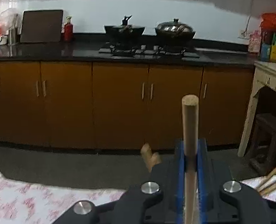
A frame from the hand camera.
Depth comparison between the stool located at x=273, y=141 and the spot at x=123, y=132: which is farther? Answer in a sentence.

Of the stool located at x=273, y=141 and the spot at x=123, y=132, the more remote from the camera is the spot at x=123, y=132.

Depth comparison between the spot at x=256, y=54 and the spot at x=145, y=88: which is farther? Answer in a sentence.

Of the spot at x=256, y=54 and the spot at x=145, y=88, the more remote from the camera is the spot at x=256, y=54.

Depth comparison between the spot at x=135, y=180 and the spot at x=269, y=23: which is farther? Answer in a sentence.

Of the spot at x=135, y=180 and the spot at x=269, y=23, the more remote from the camera is the spot at x=269, y=23.

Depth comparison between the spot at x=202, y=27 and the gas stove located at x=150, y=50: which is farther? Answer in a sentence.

Of the spot at x=202, y=27 and the gas stove located at x=150, y=50, the more remote from the camera is the spot at x=202, y=27.

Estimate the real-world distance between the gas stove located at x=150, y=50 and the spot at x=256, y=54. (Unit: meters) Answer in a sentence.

A string stretched from the gas stove located at x=150, y=50 to the spot at x=256, y=54 would measure 1.12 m.

